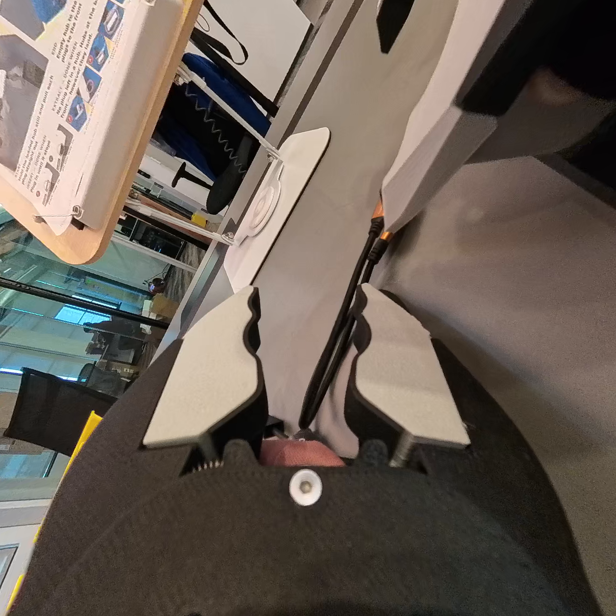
Would you say the instruction sheet @ column 83, row 110 sits under 0.12 meters away from the camera? True or false?
False.
camera distance: the point at column 604, row 58 less than the point at column 613, row 112? True or false?
True.
Depth to the point at column 598, row 271, please. Tell me briefly.
Depth: 0.085 meters.
